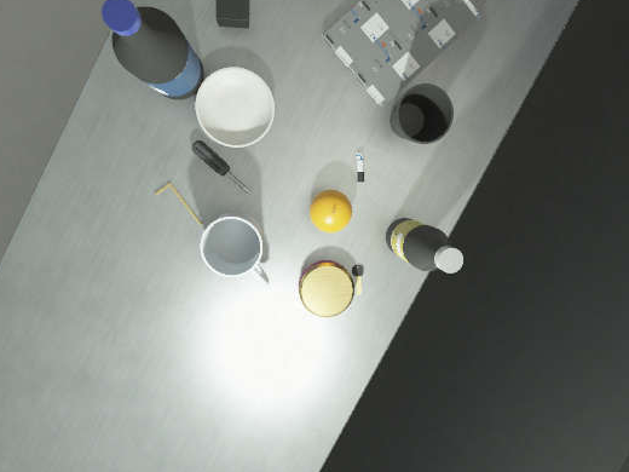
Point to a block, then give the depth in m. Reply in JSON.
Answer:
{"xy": [232, 6], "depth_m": 0.757}

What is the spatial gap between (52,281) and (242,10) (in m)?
0.477

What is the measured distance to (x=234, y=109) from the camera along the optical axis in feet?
2.660

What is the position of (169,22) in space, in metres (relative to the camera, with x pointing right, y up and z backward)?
(-0.154, 0.230, -0.607)

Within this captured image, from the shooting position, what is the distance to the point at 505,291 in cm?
122.6

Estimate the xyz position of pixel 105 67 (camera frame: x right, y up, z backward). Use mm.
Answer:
(-292, 237, -795)

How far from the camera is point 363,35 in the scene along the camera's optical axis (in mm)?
799

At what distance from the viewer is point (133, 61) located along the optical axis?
594 millimetres

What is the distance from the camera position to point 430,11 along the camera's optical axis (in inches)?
31.55

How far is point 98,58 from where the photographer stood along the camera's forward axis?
0.793m

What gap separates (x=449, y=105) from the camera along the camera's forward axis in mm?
742

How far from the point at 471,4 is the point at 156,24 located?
469mm

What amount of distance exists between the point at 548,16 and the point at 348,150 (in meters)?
0.369

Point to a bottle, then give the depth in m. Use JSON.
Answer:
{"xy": [422, 246], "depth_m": 0.687}

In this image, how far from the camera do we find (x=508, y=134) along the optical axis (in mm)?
1676
